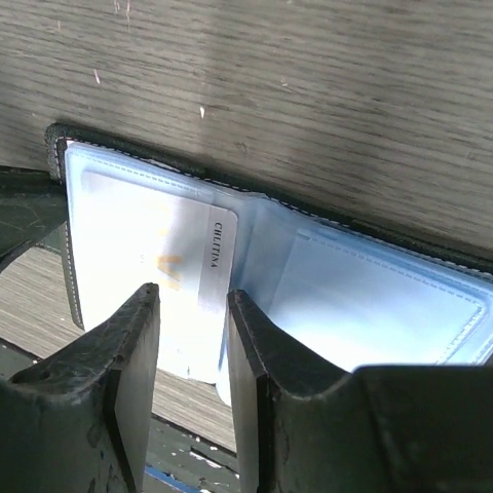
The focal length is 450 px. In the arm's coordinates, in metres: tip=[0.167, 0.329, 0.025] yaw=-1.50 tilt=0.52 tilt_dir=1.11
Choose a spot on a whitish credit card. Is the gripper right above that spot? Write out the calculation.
Whitish credit card: pixel (152, 231)
Spot straight below the gripper: (201, 286)
Error right in the image ≈ -0.018 m
Error up in the image ≈ 0.018 m
Image right, in the arm's axes = (cos(yaw), sin(yaw)) = (cos(-1.50), sin(-1.50)) = (0.071, -0.997)
Image up, in the arm's axes = (-sin(yaw), cos(yaw)) = (0.997, 0.071)
Move = error right * image right + error up * image up = -0.018 * (0.071, -0.997) + 0.018 * (0.997, 0.071) = (0.017, 0.019) m
Goal = tip + move = (0.167, 0.329) + (0.017, 0.019) = (0.184, 0.348) m
Length of the move = sqrt(0.017^2 + 0.019^2) = 0.025 m
Lined up (within 0.02 m)? 0.025 >= 0.02, so no
